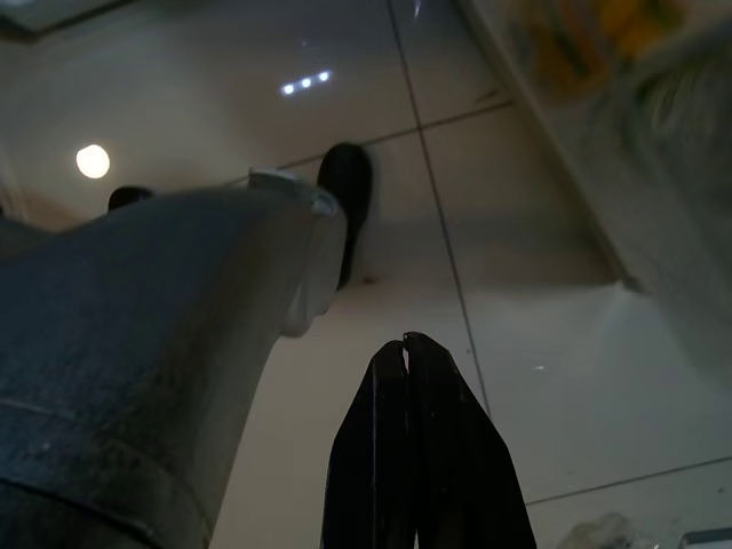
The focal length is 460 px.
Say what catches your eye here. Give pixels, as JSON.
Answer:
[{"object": "tiled floor", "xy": [538, 343]}]

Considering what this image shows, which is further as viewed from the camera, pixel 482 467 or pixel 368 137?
pixel 368 137

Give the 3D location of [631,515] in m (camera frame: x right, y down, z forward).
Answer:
(0.400, 0.371, 0.697)

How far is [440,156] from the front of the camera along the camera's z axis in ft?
2.03

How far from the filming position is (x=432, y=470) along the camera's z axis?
68 mm

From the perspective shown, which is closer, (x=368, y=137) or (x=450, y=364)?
(x=450, y=364)

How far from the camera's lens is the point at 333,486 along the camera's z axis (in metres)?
0.07

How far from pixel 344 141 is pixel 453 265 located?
8.84 inches

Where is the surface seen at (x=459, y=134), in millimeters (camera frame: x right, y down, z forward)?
(123, -179, 614)

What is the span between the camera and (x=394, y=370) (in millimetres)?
89

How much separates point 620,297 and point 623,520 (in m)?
0.34

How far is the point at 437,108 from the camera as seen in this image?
608 mm

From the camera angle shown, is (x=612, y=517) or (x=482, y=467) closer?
(x=482, y=467)

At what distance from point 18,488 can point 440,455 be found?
8.8cm

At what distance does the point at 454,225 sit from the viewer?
0.63 metres

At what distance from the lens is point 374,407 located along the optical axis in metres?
0.08

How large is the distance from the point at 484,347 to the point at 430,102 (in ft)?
1.13

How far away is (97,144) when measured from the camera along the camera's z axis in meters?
0.62
